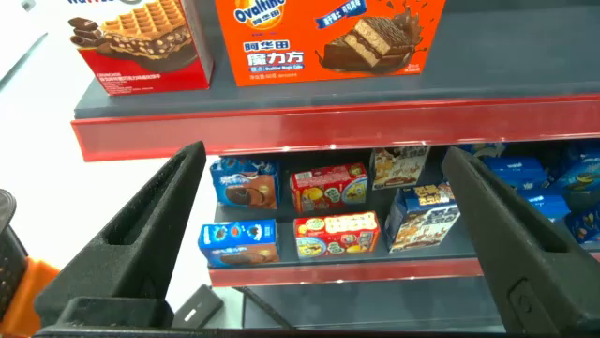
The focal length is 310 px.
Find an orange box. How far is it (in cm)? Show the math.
Location: (298, 41)
Edge pixels: (226, 43), (430, 43)
Apparent size = 430 - 226 = 204 px
Real size ~ 16.5 cm
Depth = focal length * real size / apparent size = 310 * 16.5 / 204 = 25.1 cm
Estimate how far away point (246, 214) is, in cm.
54.2
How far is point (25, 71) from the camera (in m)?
1.734
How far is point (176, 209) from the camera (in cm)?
9.8
